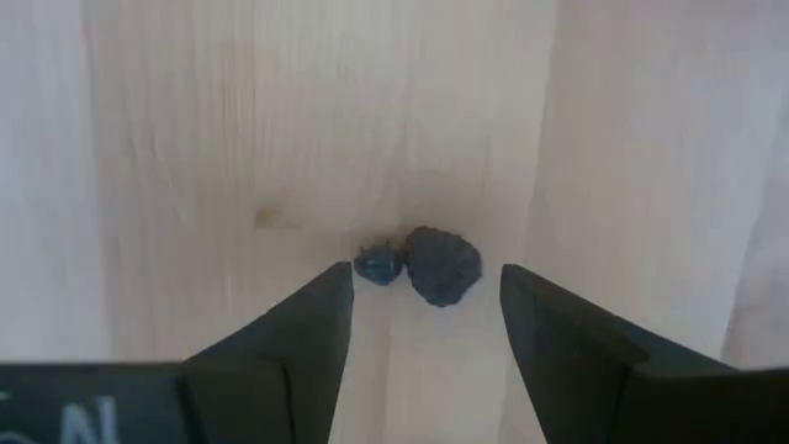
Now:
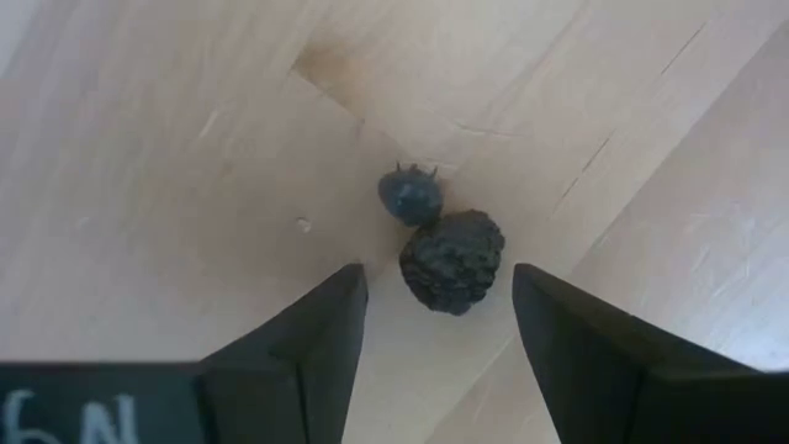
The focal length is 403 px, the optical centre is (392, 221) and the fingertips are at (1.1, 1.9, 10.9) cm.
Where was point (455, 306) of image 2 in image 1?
[448, 297]
